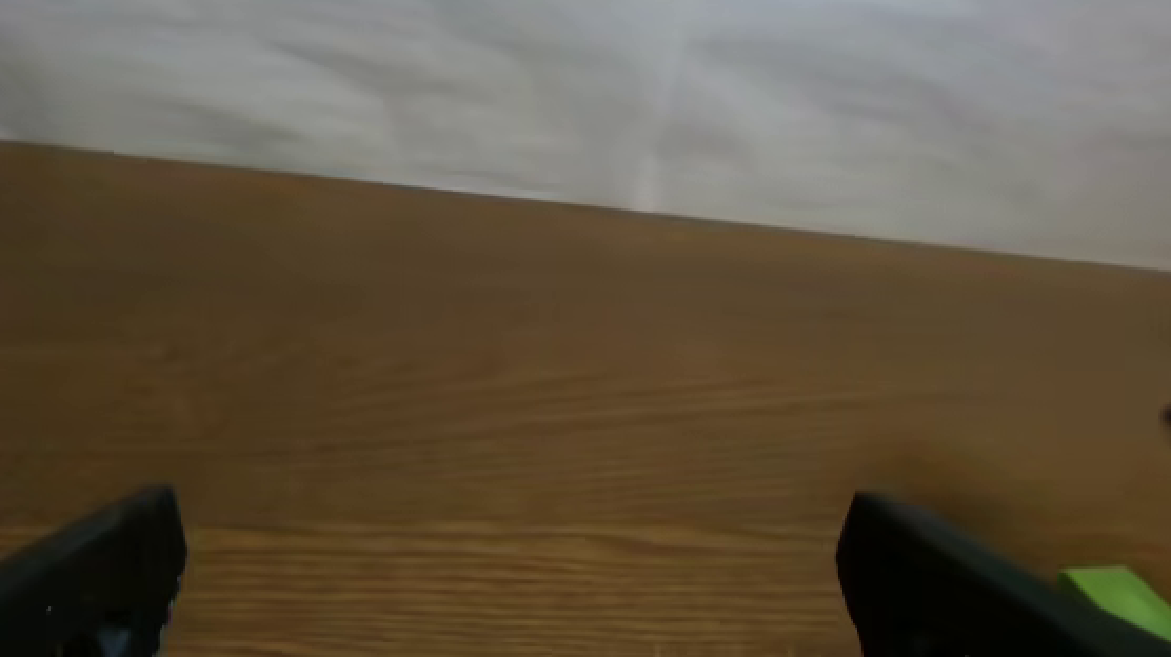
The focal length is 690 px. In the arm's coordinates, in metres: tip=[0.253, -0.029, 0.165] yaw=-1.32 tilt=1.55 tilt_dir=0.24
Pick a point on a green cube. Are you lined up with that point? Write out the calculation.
Green cube: pixel (1125, 596)
Spot straight below the gripper: below the picture
Error right in the picture ≈ 0.329 m
Error up in the picture ≈ 0.171 m
Picture right, in the arm's axes = (cos(yaw), sin(yaw)) = (cos(-1.32), sin(-1.32)) = (0.248, -0.969)
Picture up, in the arm's axes = (-sin(yaw), cos(yaw)) = (0.969, 0.248)
Move = error right × picture right + error up × picture up = 0.329 × (0.248, -0.969) + 0.171 × (0.969, 0.248) = (0.247, -0.276) m
Target = tip + move = (0.253, -0.029) + (0.247, -0.276) = (0.500, -0.305) m
Length of the move = √(0.247² + (-0.276)²) = 0.370 m
Lined up (within 0.02 m)? 0.370 ≥ 0.02, so no
